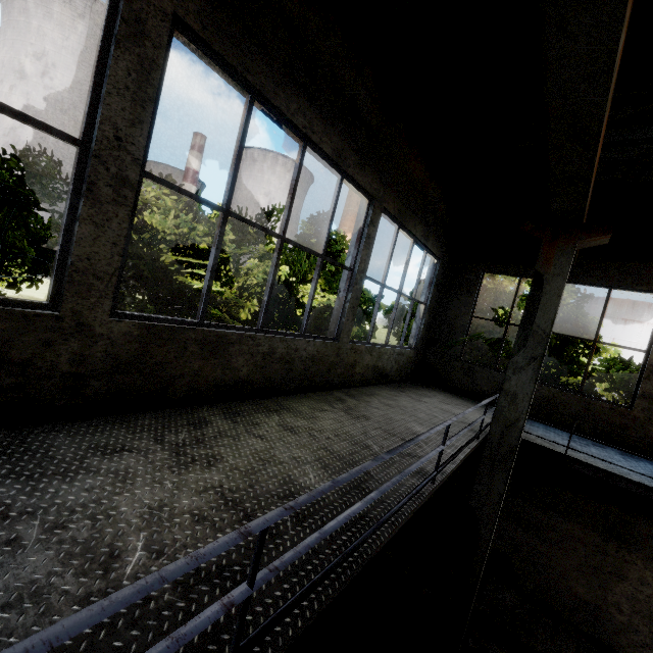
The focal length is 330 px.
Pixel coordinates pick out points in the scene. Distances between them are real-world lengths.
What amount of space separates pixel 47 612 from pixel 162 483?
3.19 feet

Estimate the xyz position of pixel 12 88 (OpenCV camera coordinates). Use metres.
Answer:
(-48.14, -36.55, 50.09)

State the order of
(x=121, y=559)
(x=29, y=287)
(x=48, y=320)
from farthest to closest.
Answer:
(x=29, y=287) → (x=48, y=320) → (x=121, y=559)

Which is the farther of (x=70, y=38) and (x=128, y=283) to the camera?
(x=70, y=38)

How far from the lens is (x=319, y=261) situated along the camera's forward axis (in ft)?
16.7

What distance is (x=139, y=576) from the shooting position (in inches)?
62.0

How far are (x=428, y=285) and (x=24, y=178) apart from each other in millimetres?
15795

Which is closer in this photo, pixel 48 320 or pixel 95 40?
pixel 48 320

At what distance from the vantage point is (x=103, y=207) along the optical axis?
264 cm

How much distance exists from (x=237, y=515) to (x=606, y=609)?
957cm

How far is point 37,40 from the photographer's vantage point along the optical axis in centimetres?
5009

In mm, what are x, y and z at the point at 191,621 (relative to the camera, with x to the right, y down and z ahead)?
(-429, 936, 1035)

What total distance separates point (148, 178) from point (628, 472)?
8.15 metres

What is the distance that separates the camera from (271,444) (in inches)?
130

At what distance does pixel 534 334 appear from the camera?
5.40 meters

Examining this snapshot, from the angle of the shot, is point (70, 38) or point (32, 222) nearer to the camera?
point (32, 222)

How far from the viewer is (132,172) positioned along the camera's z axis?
2.74m

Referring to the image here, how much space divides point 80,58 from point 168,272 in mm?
69175

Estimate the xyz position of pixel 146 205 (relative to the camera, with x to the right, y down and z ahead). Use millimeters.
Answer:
(-5132, -3446, 9305)

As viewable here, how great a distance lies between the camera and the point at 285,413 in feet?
14.0

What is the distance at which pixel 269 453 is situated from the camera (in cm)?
311

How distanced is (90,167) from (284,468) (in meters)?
2.90

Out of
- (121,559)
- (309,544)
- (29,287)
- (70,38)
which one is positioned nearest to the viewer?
(309,544)
